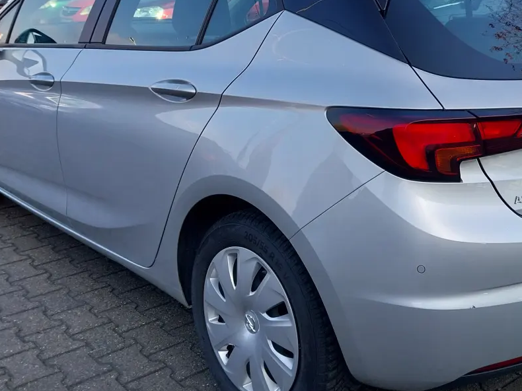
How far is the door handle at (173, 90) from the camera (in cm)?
214.5
